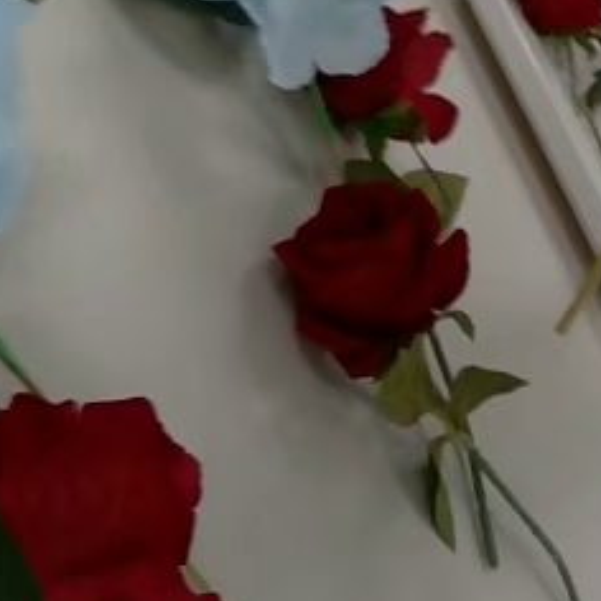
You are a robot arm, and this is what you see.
Prompt: Looking at this photo, what's the depth of the red rose at <362, 276>?
Response: 441 mm

Prompt: To pick up the red rose at <362, 276>, how wide is it across?
Response: 84 mm

